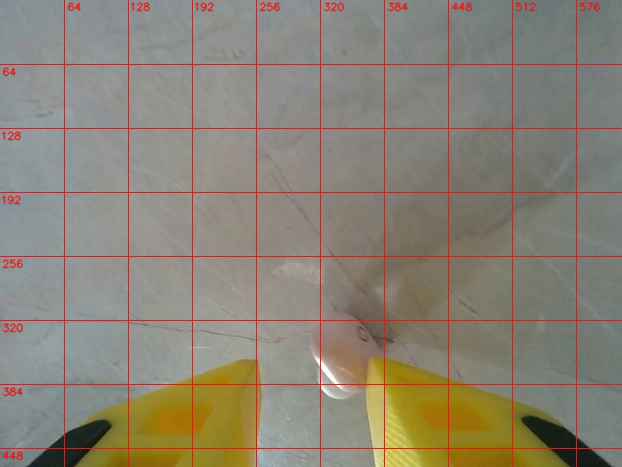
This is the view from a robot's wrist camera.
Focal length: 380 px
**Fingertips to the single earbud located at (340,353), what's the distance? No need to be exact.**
1 cm

